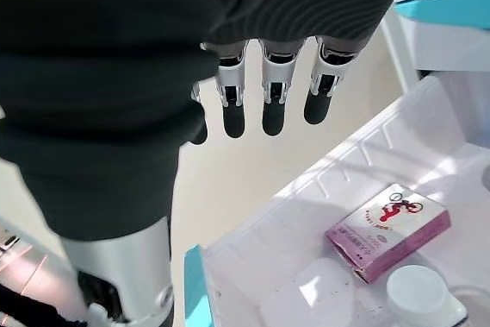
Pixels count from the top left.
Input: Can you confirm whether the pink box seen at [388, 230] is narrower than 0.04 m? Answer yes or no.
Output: no
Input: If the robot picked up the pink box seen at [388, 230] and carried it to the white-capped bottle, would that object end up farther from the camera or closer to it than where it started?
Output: closer
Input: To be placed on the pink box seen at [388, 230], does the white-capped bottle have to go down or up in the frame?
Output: up
